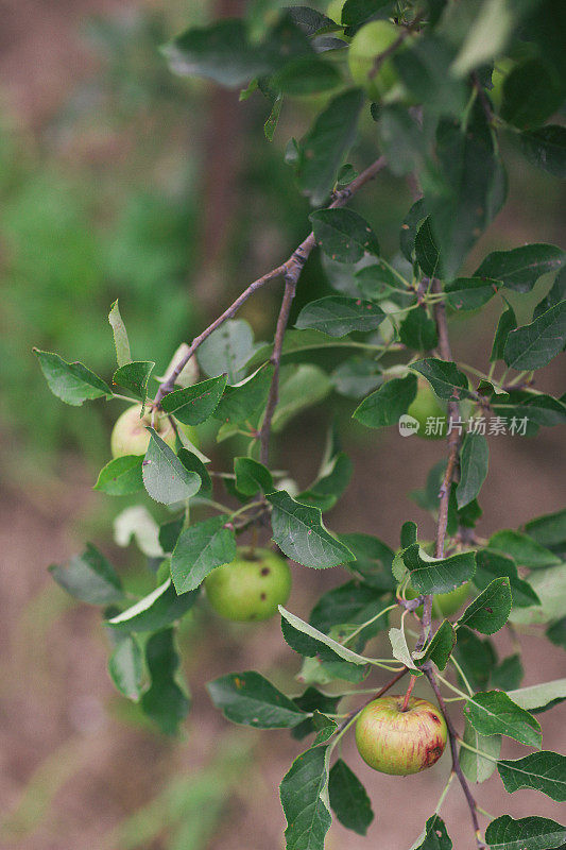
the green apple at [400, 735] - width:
0.052 meters
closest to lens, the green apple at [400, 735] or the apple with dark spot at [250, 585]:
The green apple
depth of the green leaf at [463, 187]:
0.557 meters
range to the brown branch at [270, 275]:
0.663 meters
